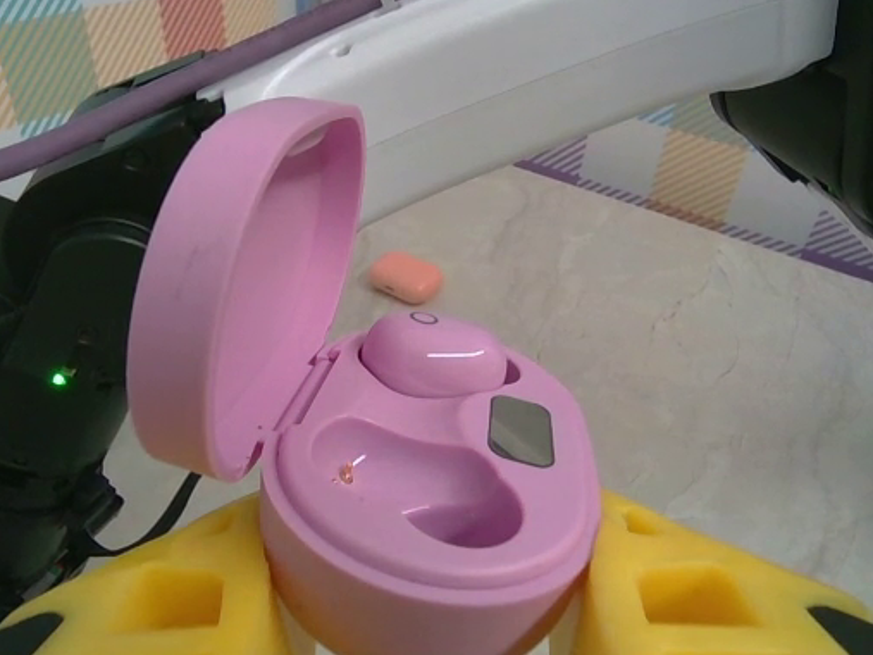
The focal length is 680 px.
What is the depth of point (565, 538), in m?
0.066
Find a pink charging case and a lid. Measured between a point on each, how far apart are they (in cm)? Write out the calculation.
Pink charging case: pixel (429, 502), depth ~ 7.6 cm
Lid: pixel (207, 330), depth ~ 5.6 cm
Difference across the image ~ 2.8 cm
Depth difference = 7.6 - 5.6 = 2.0 cm
Total distance = sqrt(difference across the image**2 + depth difference**2) = sqrt(2.8**2 + 2.0**2) = 3.4 cm
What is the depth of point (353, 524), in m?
0.063
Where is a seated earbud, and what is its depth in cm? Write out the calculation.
Pixel: (422, 355)
Edge pixels: (360, 355), (505, 355)
Size in the image = 505 - 360 = 145 px
Actual size ~ 2.1 cm
Distance from the camera = focal length * actual size / size in the image = 680 * 2.1 / 145 = 9.8 cm
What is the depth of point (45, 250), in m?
0.178
